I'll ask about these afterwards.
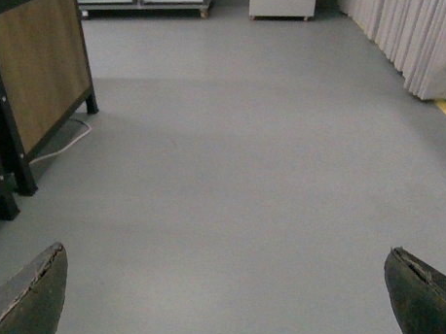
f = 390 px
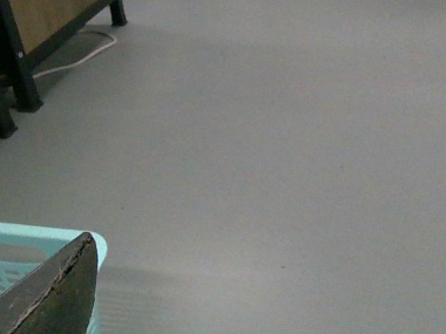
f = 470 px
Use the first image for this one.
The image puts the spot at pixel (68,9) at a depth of 1475 millimeters.
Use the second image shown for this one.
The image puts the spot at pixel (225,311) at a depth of 732 millimeters.
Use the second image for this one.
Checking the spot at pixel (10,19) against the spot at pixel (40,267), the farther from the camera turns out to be the spot at pixel (10,19).
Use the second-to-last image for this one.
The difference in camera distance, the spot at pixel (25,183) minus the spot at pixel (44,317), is 1112 millimeters.
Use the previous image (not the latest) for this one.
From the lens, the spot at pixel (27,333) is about 76 millimeters away.
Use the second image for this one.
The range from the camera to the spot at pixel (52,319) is 83 millimeters.
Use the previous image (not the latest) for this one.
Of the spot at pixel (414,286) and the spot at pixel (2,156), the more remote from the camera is the spot at pixel (2,156).
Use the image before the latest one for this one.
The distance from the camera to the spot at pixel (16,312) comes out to 72 millimeters.
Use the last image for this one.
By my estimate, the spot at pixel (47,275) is 85 millimeters from the camera.
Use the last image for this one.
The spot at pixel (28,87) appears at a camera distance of 1226 millimeters.
